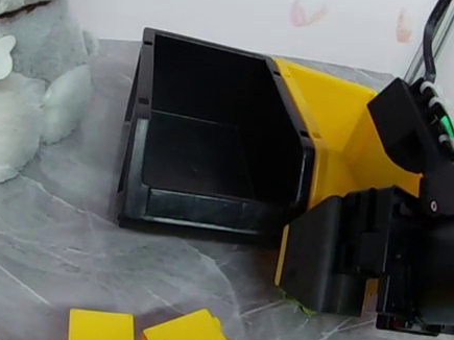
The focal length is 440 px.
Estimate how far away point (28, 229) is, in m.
0.273
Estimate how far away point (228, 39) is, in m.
0.563
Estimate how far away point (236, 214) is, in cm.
27.5
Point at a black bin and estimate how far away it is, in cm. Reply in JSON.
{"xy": [219, 151], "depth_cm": 38.3}
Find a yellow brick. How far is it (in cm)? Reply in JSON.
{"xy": [101, 336], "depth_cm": 20.0}
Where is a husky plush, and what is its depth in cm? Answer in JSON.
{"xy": [5, 46], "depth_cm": 23.6}
